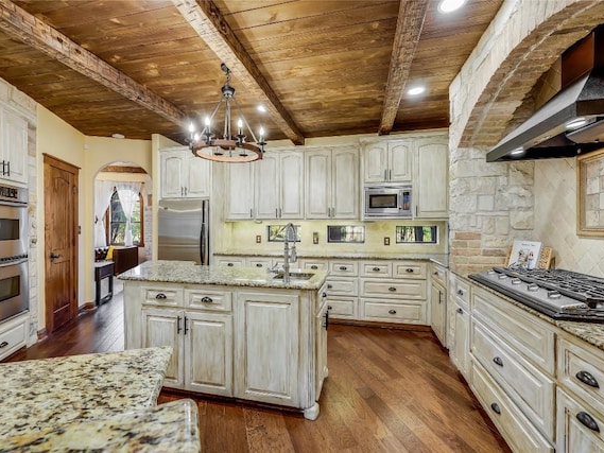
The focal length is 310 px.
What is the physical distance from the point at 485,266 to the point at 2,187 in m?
4.62

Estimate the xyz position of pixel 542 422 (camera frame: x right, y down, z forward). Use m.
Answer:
(1.17, 0.95, 1.50)

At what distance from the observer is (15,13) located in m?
1.96

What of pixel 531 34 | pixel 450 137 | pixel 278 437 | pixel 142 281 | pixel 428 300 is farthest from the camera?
pixel 428 300

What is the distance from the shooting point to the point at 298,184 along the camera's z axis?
14.8 ft

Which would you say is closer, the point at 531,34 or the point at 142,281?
the point at 531,34

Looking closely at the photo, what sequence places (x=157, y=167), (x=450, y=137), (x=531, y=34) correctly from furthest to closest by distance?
(x=157, y=167), (x=450, y=137), (x=531, y=34)

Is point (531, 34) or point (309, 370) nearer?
point (531, 34)

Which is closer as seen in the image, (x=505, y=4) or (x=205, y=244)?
(x=505, y=4)

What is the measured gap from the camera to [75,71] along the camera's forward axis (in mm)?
2866

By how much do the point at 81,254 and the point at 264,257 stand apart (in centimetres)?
279

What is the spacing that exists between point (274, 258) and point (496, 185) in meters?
2.75

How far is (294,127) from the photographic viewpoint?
14.0 ft

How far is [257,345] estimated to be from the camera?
2.23 meters

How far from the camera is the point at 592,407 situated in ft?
3.97

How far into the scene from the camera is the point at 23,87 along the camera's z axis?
10.5 ft

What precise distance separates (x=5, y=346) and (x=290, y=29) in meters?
3.87

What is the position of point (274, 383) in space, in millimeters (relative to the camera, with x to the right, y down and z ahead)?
(-198, 1124, 2209)

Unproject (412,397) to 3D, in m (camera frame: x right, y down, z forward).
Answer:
(0.88, 1.36, 2.45)

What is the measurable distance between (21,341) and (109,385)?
350 cm

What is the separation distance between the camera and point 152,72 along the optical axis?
2.86m

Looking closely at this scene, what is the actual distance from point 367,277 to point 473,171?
180 centimetres

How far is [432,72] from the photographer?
2.83 meters
